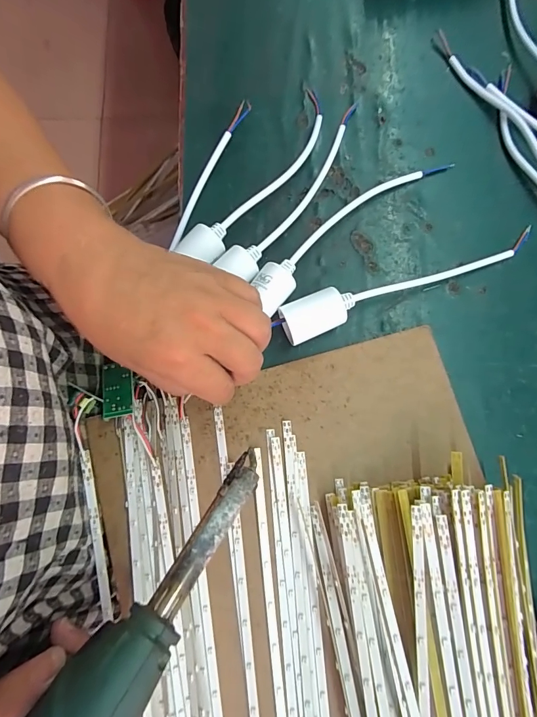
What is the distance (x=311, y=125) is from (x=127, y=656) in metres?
0.37

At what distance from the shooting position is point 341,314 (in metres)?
0.27

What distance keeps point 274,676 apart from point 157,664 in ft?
0.38

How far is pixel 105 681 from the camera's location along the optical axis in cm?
14.8

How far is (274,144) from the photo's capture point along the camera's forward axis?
0.31m

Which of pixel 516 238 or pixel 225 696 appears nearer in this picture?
pixel 225 696

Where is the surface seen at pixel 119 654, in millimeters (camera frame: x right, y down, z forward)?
(-63, 125, 154)

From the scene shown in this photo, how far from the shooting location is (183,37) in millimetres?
337

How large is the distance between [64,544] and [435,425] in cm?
24.7

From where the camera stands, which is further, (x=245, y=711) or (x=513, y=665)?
(x=245, y=711)

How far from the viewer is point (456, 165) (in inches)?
12.18

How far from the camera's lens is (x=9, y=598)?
173 mm

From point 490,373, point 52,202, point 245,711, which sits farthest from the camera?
point 490,373

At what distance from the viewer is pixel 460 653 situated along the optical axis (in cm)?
21.0

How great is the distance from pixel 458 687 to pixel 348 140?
0.38 metres

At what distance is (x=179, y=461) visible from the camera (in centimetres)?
26.1

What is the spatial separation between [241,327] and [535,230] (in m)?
0.25

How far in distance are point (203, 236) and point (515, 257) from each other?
240 mm

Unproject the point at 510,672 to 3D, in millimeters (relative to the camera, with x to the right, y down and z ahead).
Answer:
(136, 176, 206)

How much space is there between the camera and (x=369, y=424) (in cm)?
27.0

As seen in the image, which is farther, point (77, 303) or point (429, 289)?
point (429, 289)

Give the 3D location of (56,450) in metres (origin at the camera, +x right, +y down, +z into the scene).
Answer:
(-0.112, 0.049, 0.197)

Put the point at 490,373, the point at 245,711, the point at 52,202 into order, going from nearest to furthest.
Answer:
the point at 52,202
the point at 245,711
the point at 490,373
